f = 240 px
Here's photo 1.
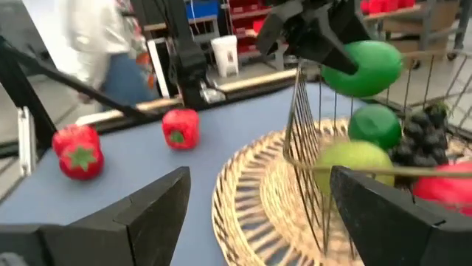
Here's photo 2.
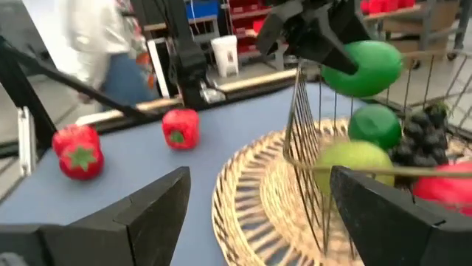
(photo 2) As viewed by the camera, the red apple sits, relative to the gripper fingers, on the right.
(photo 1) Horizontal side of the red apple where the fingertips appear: left
